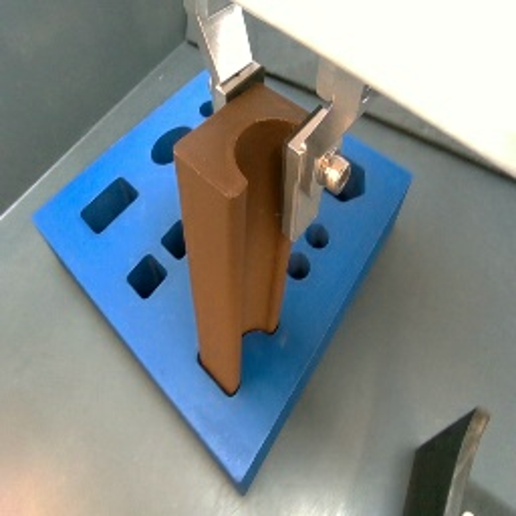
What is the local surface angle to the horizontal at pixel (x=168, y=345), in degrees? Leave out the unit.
5
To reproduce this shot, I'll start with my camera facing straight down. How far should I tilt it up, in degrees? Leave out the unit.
36
